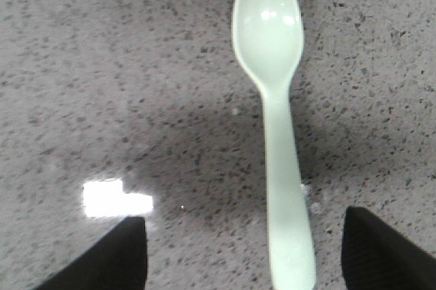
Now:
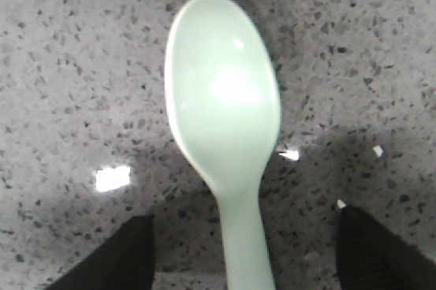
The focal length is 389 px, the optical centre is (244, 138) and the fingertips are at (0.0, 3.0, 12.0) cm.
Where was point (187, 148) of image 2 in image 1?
[243, 60]
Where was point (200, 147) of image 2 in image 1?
[252, 60]
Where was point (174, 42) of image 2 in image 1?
out of view
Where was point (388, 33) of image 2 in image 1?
out of view
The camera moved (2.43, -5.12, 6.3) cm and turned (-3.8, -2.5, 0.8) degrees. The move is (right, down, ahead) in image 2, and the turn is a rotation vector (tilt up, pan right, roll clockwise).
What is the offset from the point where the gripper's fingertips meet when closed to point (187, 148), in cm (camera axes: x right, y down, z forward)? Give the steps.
Same point in image 1: (243, 60)
Lens distortion: small
With the camera's turn undone = (243, 60) rotated by (3.8, 2.5, -0.8) degrees = (259, 33)
Disparity in y = 33 − 148 = -115 px
Pixels from centre = 33 − 138 = -105 px
Depth = (focal length × move down − pixels from centre × move ahead) / disparity = (389 × (-5.12) − (-105) × 6.3) / (-115) = (-1991.68 − (-661.5)) / (-115) = -1330.18 / (-115) = 11.6 cm
Right of the camera = (x − centre x) × depth / focal length = (187 − 244) × 11.6 / 389 = -1.7 cm
Down from the camera = (y − centre y) × depth / focal length = (148 − 138) × 11.6 / 389 = 0.3 cm
Offset = (right, down, depth) − fingertips = (-1.7, 0.3, 11.6) − (0.0, 3.0, 12.0) = (-1.7, -2.7, -0.4) cm
Between the fingers? no
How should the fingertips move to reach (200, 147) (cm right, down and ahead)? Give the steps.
Same point in image 1: (252, 60)
Lens distortion: small
With the camera's turn undone = (252, 60) rotated by (3.8, 2.5, -0.8) degrees = (268, 32)
Disparity in y = 32 − 147 = -115 px
Pixels from centre = 32 − 138 = -106 px
Depth = (focal length × move down − pixels from centre × move ahead) / disparity = (389 × (-5.12) − (-106) × 6.3) / (-115) = (-1991.68 − (-667.8)) / (-115) = -1323.88 / (-115) = 11.5 cm
Right of the camera = (x − centre x) × depth / focal length = (200 − 244) × 11.5 / 389 = -1.3 cm
Down from the camera = (y − centre y) × depth / focal length = (147 − 138) × 11.5 / 389 = 0.3 cm
Offset = (right, down, depth) − fingertips = (-1.3, 0.3, 11.5) − (0.0, 3.0, 12.0) = (-1.3, -2.7, -0.5) cm
Between the fingers? no
